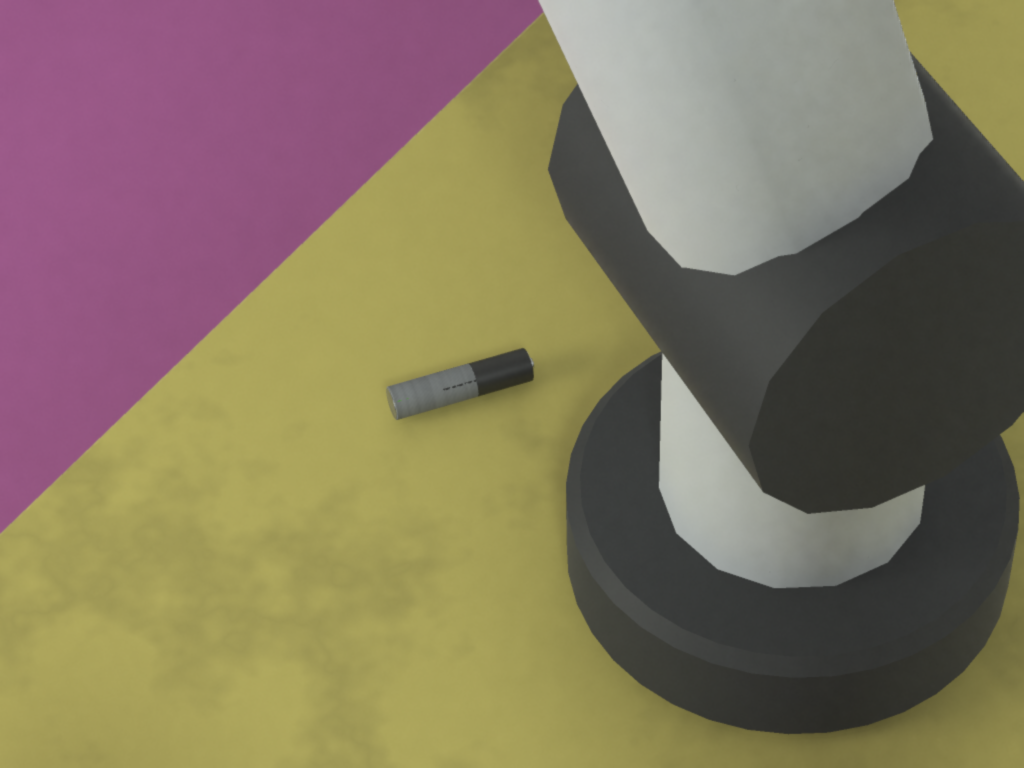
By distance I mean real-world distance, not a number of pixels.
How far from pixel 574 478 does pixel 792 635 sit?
0.080 metres

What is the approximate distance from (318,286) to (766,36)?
321 mm

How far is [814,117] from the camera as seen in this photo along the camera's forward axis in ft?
2.134

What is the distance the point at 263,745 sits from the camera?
31.90 inches

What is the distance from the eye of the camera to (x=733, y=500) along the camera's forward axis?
0.777 m

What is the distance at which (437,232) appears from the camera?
3.067 ft

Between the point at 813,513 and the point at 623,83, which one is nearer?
the point at 623,83

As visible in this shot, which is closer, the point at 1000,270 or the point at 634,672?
the point at 1000,270

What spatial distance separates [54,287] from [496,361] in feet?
3.675

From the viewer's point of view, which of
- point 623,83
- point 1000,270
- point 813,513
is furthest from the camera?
point 813,513

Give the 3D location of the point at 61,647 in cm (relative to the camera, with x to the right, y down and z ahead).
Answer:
(-12.8, 7.5, 83.3)

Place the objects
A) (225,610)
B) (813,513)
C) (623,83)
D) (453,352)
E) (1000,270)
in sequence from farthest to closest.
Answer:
(453,352), (225,610), (813,513), (1000,270), (623,83)

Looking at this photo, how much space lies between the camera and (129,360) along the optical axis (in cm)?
191.9

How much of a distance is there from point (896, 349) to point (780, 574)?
111 millimetres

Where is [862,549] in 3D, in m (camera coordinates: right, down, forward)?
(0.094, 0.045, 0.791)

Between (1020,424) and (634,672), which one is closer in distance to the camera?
(634,672)

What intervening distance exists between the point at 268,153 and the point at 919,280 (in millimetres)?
1386

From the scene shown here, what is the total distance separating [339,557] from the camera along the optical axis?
0.852m

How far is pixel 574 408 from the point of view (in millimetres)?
886

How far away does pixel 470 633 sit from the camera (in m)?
0.833

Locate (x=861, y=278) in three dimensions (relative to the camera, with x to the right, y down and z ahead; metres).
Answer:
(0.080, -0.024, 0.676)

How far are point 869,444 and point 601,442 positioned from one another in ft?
0.406

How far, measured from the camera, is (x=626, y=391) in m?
0.844
